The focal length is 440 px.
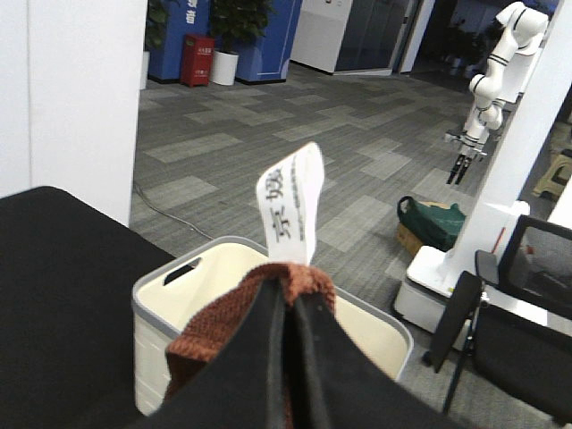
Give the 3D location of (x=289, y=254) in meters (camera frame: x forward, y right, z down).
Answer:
(0.129, 0.001, 0.017)

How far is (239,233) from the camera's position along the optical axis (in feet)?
8.618

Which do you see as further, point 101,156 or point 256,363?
point 101,156

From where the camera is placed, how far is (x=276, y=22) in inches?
243.47

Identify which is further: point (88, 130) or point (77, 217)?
point (88, 130)

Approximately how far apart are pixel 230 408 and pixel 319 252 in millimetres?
2606

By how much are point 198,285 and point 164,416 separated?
0.716m

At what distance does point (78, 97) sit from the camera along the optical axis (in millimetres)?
1239

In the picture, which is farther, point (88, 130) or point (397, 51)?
point (397, 51)

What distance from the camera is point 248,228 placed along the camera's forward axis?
2.706 metres

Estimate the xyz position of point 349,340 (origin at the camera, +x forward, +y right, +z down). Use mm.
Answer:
(86, 13, 28)

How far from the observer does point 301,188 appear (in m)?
0.131

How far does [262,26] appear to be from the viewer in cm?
579.2

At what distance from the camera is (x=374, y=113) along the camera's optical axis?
243.81 inches

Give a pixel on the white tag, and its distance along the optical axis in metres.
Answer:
(291, 209), 0.131 metres

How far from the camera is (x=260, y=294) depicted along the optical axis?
0.105 metres

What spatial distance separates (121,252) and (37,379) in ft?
1.176

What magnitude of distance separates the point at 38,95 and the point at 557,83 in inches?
68.24
